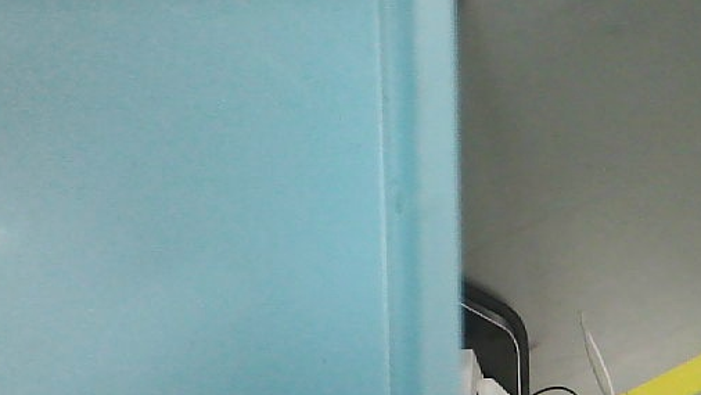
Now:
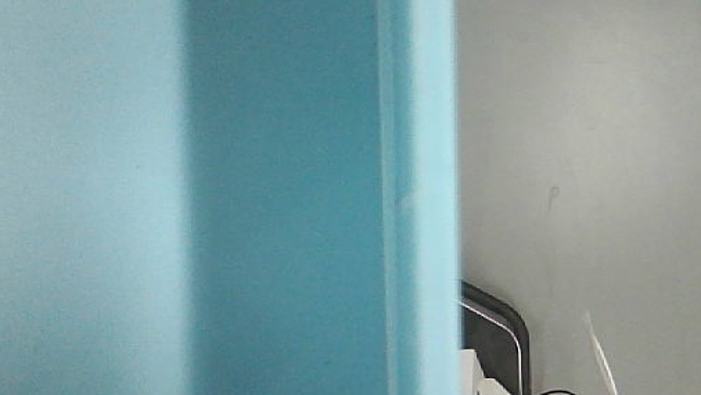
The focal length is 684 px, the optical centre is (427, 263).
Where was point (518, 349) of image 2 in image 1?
[517, 349]
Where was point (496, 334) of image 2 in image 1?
[495, 334]
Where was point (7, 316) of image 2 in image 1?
out of view
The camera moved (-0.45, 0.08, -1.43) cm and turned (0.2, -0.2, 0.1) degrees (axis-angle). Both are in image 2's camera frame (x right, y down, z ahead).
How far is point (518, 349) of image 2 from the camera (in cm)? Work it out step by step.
Same point in image 1: (517, 349)
Lens distortion: small
Corrected for the turn = (517, 349) rotated by (-0.2, 0.2, -0.1) degrees = (520, 351)
Disparity in x = 520 - 518 = 2 px, too small to triangulate
Depth by eye ≈ 115.0 cm
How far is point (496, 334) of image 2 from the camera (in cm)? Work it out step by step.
Same point in image 1: (495, 334)
Lens distortion: small
Corrected for the turn = (495, 334) rotated by (-0.2, 0.2, -0.1) degrees = (498, 336)
Disparity in x = 498 - 496 = 2 px, too small to triangulate
Depth by eye ≈ 111.1 cm
